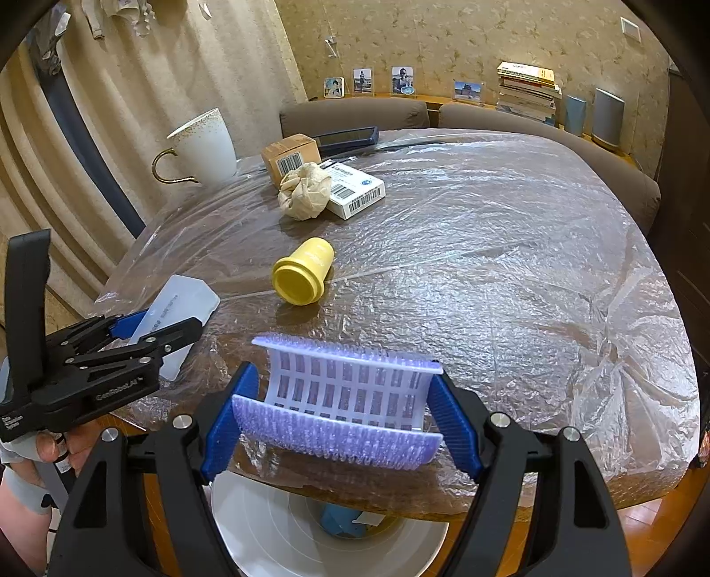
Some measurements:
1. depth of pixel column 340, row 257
Roughly 208 mm from the viewpoint.
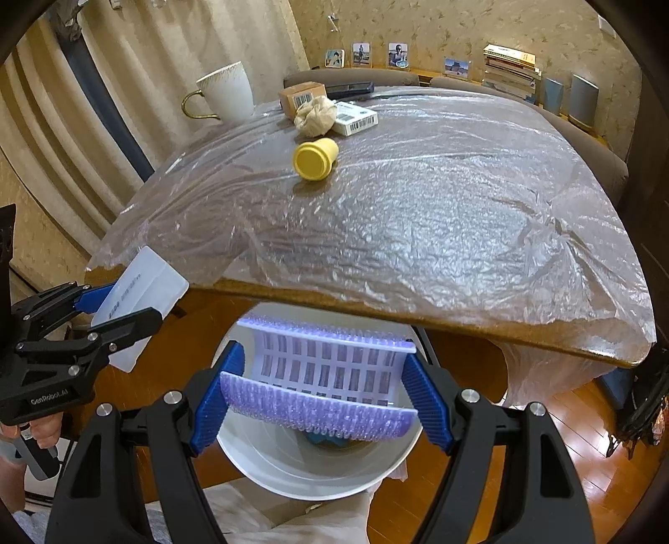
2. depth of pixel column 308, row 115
Roughly 253 mm from the viewpoint.
